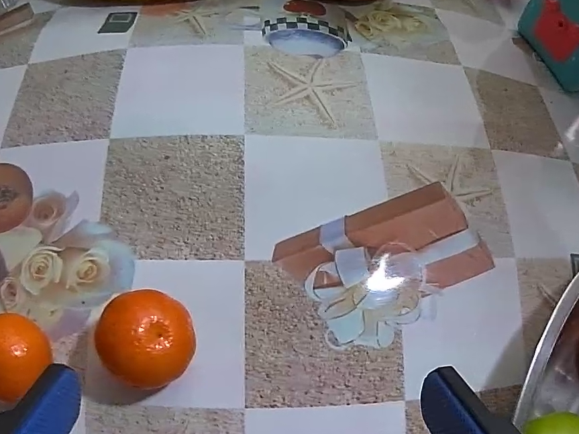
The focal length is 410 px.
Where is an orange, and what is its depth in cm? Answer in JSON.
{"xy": [145, 335], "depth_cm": 13.5}
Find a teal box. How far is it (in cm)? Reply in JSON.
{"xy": [566, 23], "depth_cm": 18.3}
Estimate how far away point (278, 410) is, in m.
0.154
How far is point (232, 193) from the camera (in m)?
0.183
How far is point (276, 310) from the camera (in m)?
0.167
